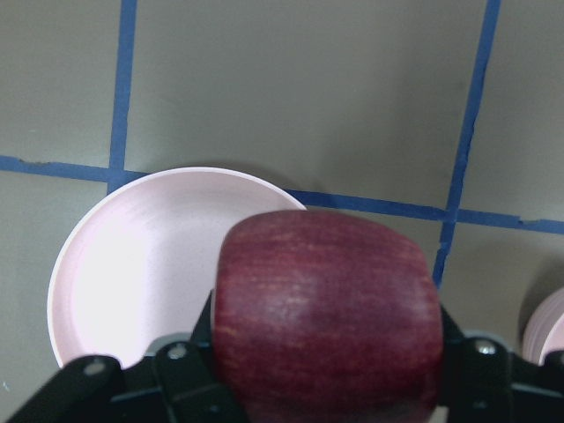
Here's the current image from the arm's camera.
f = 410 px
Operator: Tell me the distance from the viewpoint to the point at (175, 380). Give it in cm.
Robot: 9.4 cm
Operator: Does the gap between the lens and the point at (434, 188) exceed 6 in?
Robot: yes
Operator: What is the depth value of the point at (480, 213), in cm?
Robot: 30.3 cm
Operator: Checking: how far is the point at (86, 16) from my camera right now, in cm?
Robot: 25.9 cm
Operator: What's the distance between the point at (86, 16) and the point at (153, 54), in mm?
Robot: 46 mm
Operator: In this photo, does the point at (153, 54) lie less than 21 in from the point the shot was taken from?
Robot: yes
